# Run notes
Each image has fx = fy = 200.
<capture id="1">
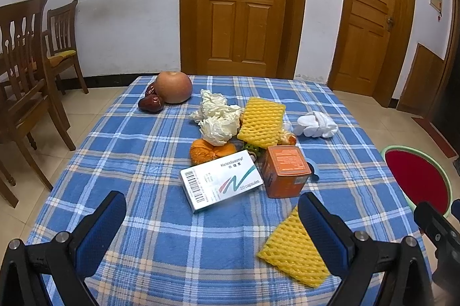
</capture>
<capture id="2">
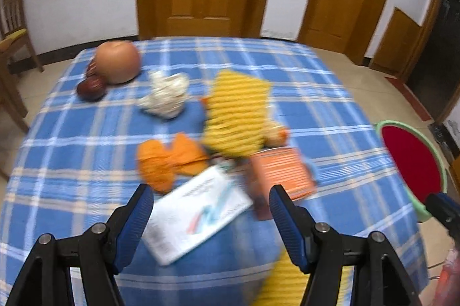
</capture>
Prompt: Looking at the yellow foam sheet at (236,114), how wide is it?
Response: 55 mm

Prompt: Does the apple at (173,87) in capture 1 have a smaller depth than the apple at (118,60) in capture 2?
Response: no

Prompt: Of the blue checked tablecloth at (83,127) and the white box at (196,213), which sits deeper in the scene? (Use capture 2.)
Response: the blue checked tablecloth

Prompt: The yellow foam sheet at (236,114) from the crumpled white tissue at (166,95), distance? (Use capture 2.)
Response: 76 mm

